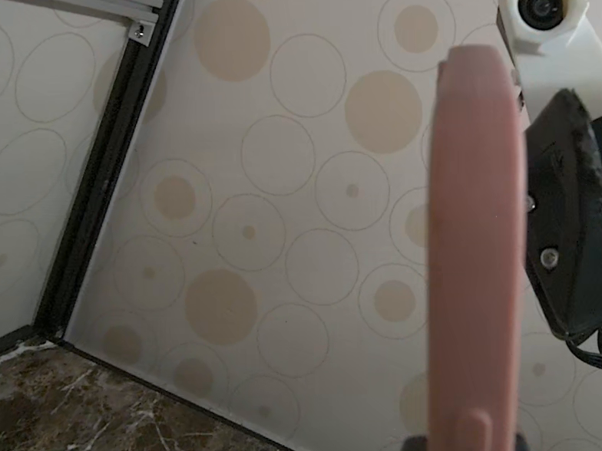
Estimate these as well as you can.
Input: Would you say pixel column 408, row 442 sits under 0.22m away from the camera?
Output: Yes.
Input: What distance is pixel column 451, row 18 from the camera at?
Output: 63.1cm.
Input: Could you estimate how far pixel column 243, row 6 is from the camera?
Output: 72.1cm.
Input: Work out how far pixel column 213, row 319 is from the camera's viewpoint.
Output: 82.5cm.
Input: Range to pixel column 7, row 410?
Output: 69.6cm.
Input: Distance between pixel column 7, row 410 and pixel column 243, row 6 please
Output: 50.7cm.
